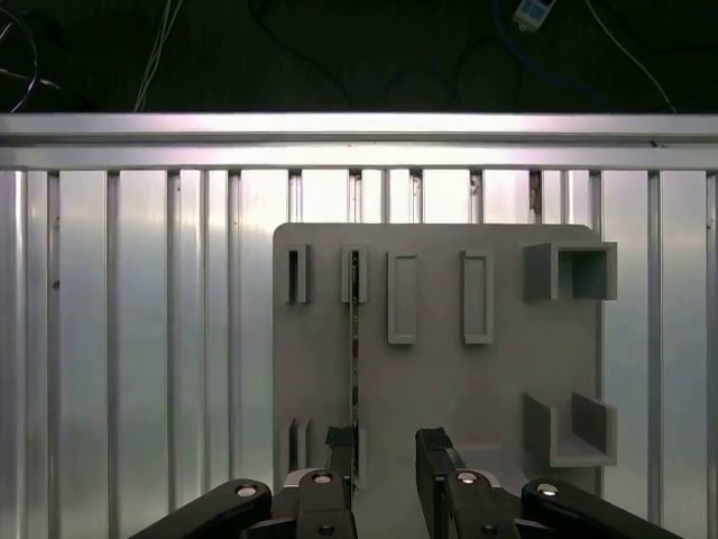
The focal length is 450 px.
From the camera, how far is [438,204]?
0.29m

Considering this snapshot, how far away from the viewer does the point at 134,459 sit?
29.0 centimetres

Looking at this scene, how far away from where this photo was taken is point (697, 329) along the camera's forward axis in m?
0.29

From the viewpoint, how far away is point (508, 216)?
0.29 m

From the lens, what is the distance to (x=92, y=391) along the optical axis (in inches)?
11.41

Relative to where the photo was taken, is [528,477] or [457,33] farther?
[457,33]

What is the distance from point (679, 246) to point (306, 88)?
0.99m

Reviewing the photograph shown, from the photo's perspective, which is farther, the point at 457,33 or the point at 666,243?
the point at 457,33

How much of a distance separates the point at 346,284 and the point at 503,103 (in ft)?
3.33

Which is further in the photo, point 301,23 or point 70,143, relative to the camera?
point 301,23

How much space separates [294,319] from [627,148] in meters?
0.25

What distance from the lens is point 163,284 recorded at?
0.29 m

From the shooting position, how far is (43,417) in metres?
0.29

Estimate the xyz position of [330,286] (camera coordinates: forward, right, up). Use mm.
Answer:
(282, -18, -8)

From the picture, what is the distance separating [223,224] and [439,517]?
9.08 inches

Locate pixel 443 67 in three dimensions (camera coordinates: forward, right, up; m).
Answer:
(1.107, 0.213, 0.519)

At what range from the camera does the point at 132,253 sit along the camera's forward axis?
0.954 feet
